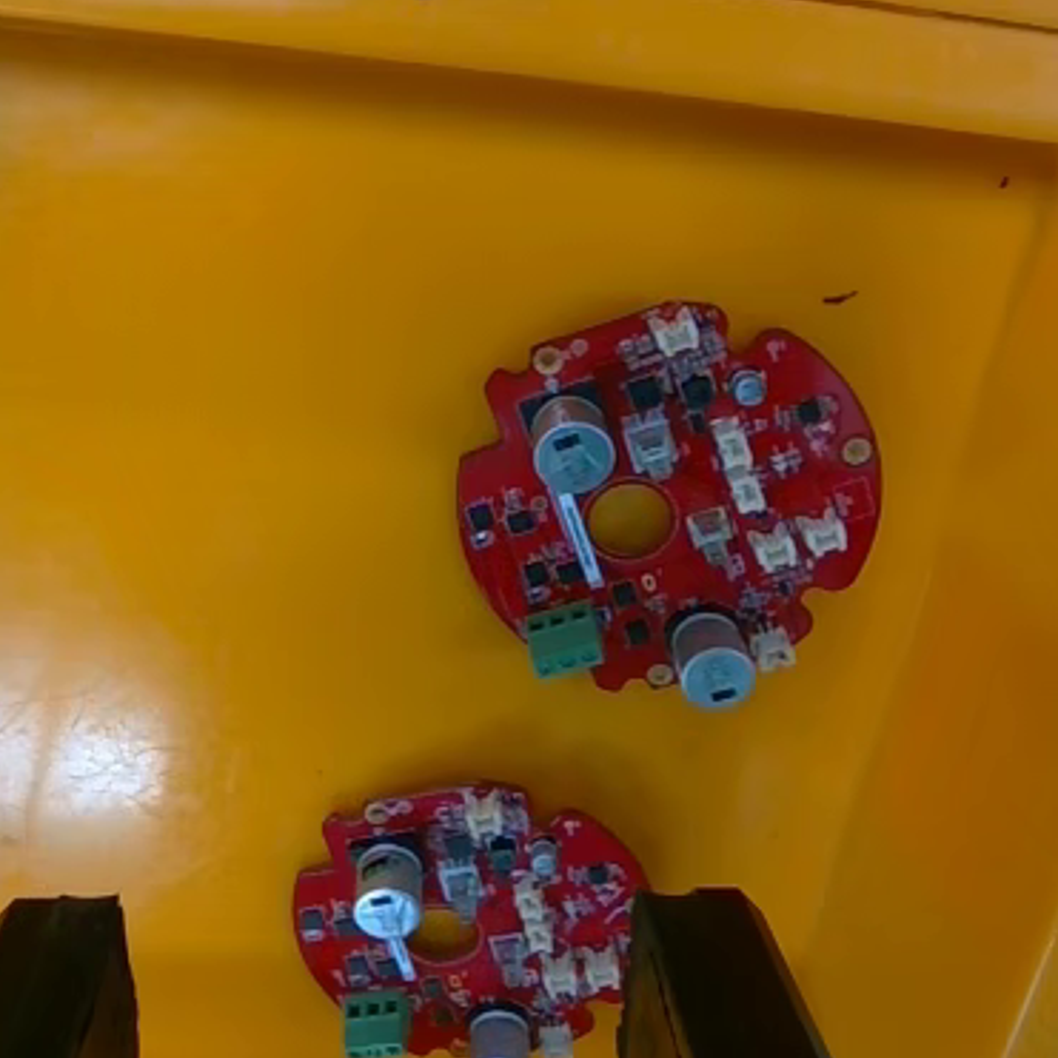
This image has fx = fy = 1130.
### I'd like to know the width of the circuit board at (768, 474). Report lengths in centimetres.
9.1

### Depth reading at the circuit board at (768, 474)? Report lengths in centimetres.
24.0

